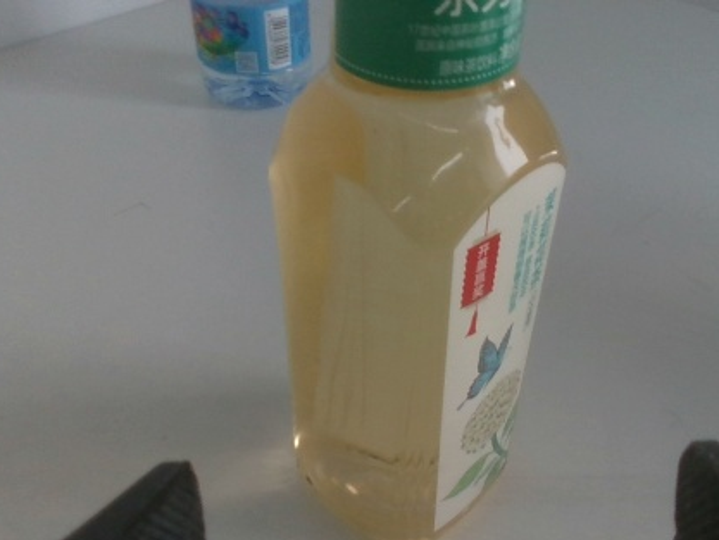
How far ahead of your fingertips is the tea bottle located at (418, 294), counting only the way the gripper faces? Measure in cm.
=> 6.6 cm
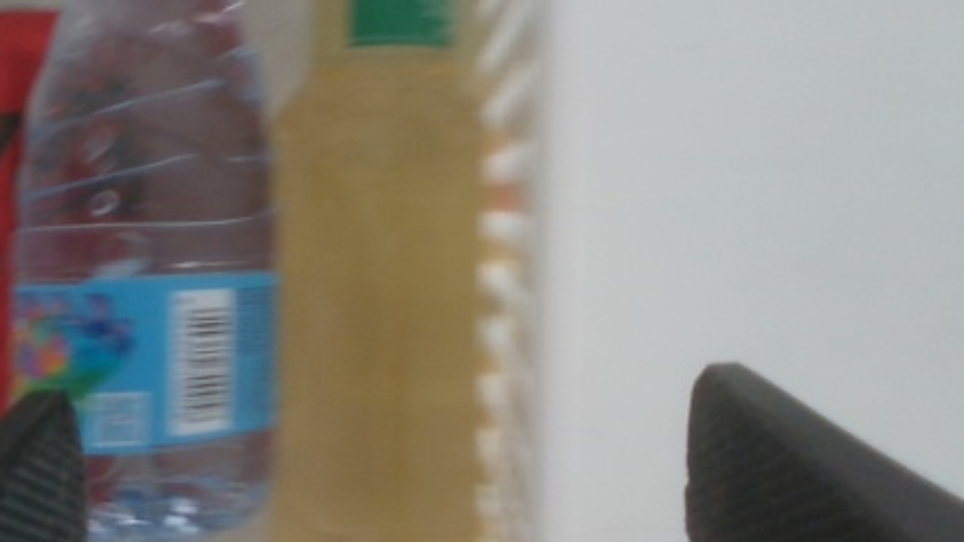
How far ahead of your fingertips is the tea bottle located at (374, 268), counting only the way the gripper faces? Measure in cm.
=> 12.5 cm
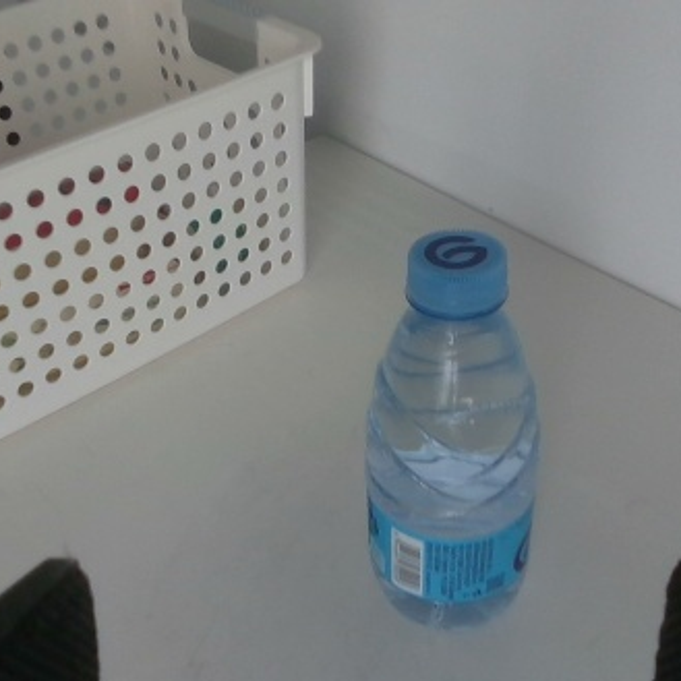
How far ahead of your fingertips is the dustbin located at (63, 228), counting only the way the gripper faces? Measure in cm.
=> 33.4 cm
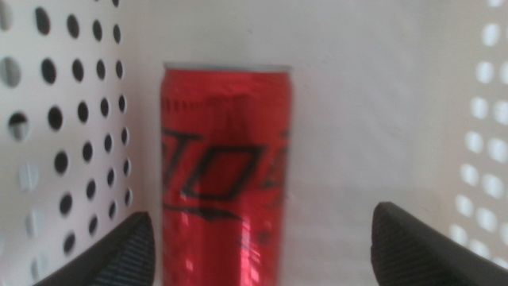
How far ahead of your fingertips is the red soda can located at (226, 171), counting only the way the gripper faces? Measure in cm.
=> 3.5 cm
